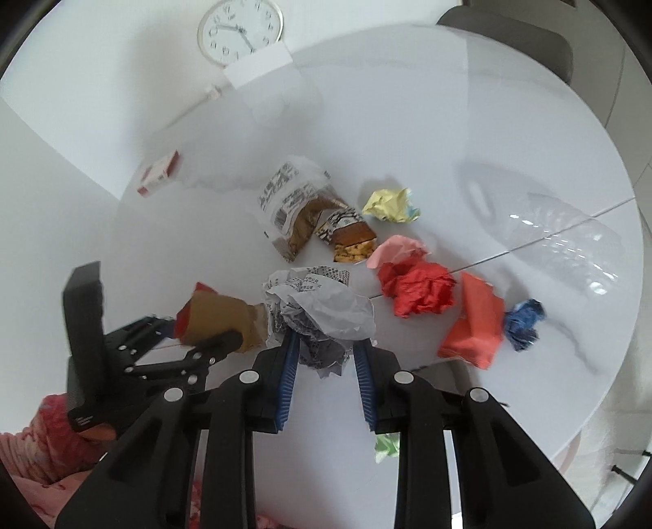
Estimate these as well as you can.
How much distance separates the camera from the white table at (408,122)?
29.8 centimetres
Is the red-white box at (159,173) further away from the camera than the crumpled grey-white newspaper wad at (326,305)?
yep
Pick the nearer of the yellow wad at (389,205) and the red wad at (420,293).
the red wad
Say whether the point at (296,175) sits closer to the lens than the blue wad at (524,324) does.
nope
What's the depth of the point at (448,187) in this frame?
24.3 centimetres
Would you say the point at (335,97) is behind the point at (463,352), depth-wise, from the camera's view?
yep
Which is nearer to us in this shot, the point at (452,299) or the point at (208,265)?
the point at (452,299)
